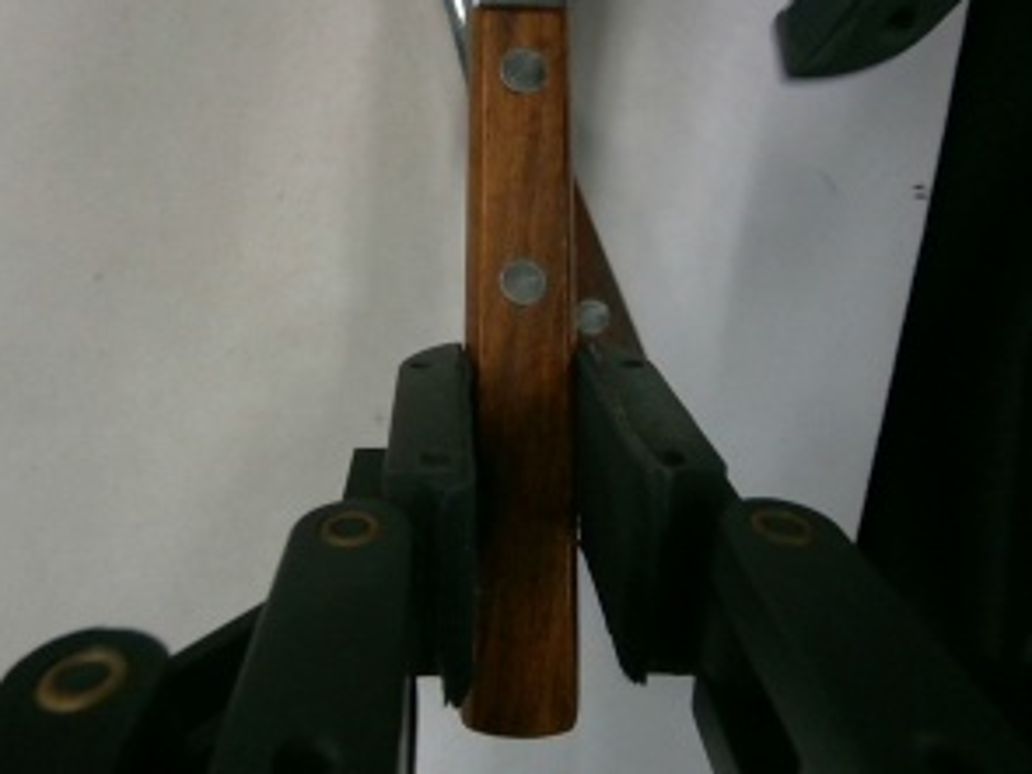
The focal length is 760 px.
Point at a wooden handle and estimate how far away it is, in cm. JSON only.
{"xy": [522, 334], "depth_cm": 8.8}
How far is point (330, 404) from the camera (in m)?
0.136
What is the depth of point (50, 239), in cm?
13.6
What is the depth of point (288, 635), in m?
0.055
